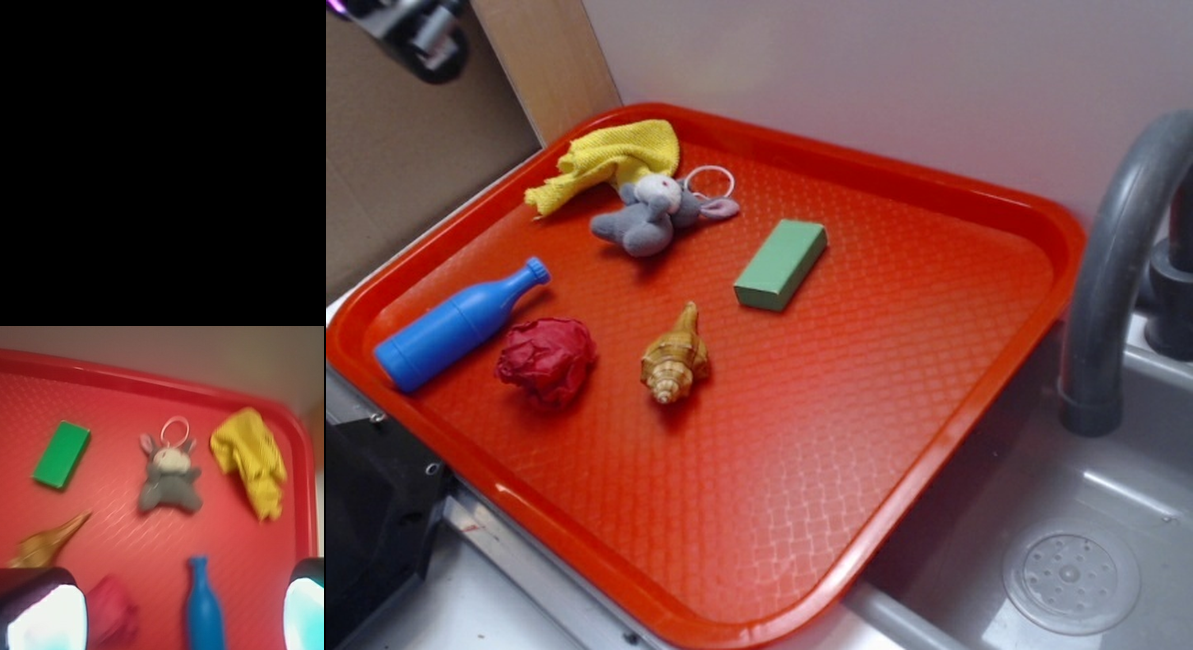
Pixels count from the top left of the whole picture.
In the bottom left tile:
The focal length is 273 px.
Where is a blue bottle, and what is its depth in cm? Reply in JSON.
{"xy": [206, 619], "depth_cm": 22.4}
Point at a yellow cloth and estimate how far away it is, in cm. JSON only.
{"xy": [251, 460], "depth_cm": 26.0}
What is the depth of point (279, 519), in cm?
28.5
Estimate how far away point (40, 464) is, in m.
0.245
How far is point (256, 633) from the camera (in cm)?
25.2
